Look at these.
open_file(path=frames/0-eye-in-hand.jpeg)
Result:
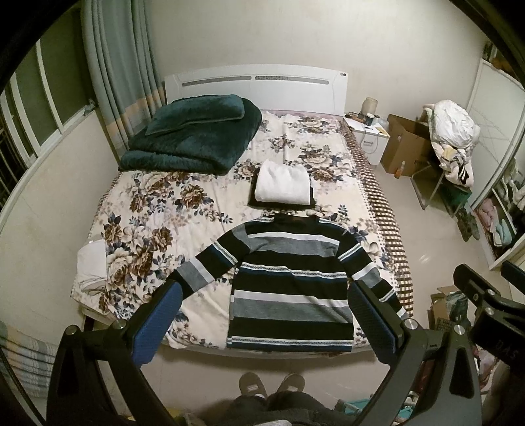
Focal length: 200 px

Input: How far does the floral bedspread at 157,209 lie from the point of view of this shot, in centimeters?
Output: 91.6 centimetres
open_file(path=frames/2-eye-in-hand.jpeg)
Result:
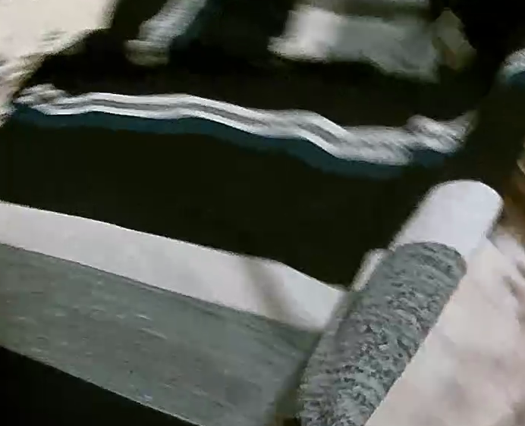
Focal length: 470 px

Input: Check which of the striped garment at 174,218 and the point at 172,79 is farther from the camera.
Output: the point at 172,79
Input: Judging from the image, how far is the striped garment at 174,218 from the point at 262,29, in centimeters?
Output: 17.6 centimetres
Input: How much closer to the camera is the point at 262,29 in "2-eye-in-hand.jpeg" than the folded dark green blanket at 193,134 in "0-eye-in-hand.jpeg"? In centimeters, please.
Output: 70.6 centimetres
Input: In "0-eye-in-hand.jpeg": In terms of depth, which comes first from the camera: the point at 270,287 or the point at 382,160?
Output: the point at 270,287
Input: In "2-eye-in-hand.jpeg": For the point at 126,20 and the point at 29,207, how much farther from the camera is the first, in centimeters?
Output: 9.0 centimetres
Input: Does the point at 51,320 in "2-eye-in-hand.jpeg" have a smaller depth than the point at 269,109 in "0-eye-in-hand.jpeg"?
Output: yes
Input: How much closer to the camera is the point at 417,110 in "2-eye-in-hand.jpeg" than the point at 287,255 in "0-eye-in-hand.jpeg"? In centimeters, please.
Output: 48.2 centimetres
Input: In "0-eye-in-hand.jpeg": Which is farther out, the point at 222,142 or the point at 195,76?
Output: the point at 195,76
